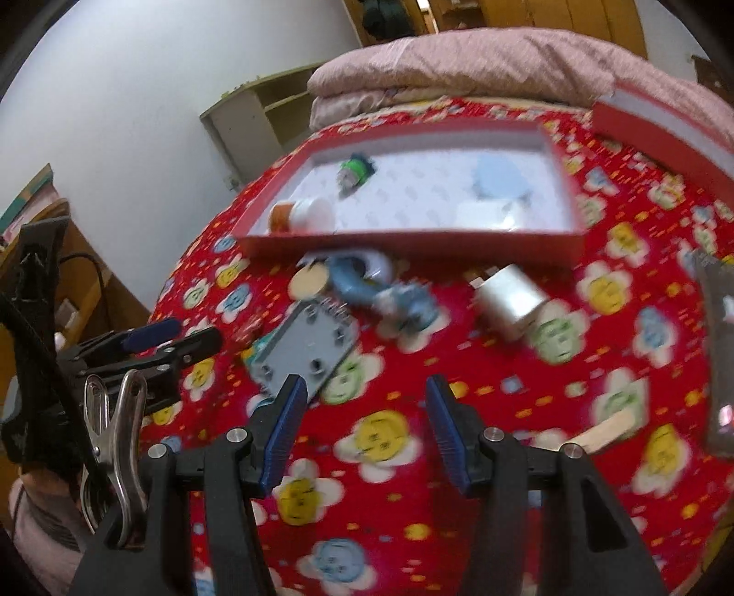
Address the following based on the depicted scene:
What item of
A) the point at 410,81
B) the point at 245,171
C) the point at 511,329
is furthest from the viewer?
the point at 245,171

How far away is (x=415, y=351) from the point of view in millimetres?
153

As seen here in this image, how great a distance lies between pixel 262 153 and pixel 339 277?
55.28 inches

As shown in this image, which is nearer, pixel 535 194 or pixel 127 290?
pixel 535 194

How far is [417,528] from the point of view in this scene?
101 millimetres

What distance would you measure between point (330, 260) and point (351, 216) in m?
0.07

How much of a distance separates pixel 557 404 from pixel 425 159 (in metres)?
0.25

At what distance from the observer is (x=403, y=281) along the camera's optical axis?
18.3 centimetres

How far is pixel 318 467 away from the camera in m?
0.13

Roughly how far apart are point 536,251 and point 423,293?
7.4cm

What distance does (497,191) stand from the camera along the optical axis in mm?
180

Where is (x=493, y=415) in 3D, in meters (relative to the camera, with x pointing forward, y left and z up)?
(0.121, -0.061, -0.052)

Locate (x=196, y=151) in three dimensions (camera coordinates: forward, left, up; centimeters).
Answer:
(110.4, 88.5, 81.7)

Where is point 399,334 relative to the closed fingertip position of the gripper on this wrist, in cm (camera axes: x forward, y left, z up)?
(3.3, -1.8, 2.2)

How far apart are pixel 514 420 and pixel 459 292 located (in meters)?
0.08

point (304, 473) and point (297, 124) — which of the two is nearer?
point (304, 473)

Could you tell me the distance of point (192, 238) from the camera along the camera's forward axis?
121.8 cm

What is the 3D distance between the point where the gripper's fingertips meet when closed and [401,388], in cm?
2.3

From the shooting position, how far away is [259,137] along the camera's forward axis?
114.6 cm

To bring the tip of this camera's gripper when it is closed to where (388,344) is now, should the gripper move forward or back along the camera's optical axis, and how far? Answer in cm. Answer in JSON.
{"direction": "forward", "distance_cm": 3.2}

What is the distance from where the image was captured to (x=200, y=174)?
1.17 m

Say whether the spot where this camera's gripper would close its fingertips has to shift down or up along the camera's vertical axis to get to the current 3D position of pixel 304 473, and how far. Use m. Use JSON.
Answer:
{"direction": "down", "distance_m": 0.053}

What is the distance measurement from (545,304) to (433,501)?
12.2 cm

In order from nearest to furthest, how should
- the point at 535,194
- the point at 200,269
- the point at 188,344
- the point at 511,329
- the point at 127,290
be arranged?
the point at 511,329 < the point at 188,344 < the point at 535,194 < the point at 200,269 < the point at 127,290

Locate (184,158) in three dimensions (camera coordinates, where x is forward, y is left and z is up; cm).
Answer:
(105.8, 91.9, 75.5)

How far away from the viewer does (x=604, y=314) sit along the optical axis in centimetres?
12.2
